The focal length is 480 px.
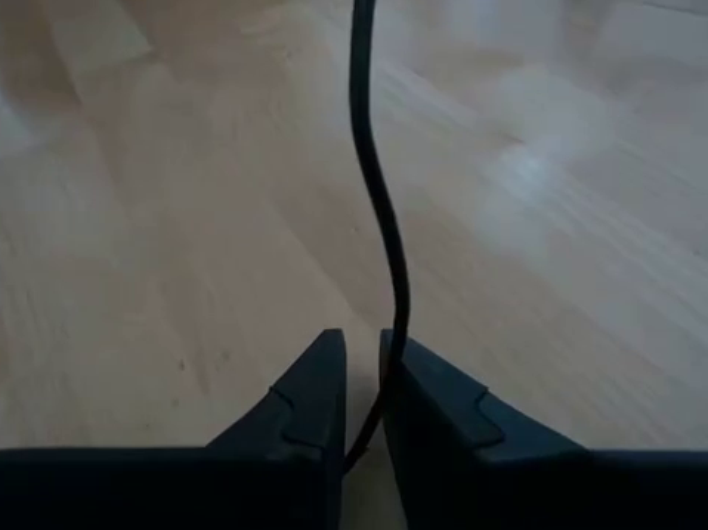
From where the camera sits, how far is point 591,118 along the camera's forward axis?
177 mm

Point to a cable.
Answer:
(386, 220)

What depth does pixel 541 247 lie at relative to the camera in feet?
0.45

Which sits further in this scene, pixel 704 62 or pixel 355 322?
pixel 704 62

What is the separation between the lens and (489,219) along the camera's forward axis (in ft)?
0.48

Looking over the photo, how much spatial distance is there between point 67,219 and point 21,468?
145 millimetres

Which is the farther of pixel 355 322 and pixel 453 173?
pixel 453 173

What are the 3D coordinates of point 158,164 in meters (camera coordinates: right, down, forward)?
(-0.072, -0.037, 0.172)

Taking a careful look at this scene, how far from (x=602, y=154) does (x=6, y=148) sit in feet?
0.74

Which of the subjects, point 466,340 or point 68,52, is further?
point 68,52

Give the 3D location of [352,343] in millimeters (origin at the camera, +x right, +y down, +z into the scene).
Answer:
(-1, 19, 120)

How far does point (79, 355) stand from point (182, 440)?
4.0 cm

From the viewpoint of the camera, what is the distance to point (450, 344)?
0.12 m

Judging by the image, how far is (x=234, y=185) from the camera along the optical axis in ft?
0.53

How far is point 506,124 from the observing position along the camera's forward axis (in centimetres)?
17.7

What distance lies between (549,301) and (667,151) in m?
0.08

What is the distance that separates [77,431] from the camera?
10.6 centimetres

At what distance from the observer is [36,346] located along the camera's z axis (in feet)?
0.40
